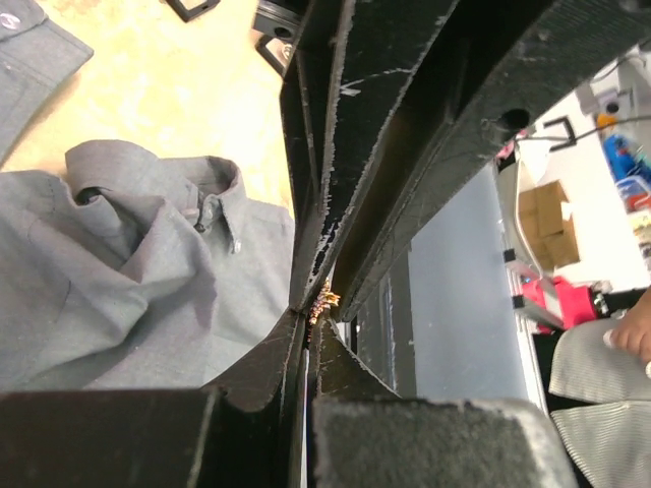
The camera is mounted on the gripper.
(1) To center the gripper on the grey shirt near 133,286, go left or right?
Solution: Left, no doubt.
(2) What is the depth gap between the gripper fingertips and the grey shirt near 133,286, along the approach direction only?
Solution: About 4.3 centimetres along the axis.
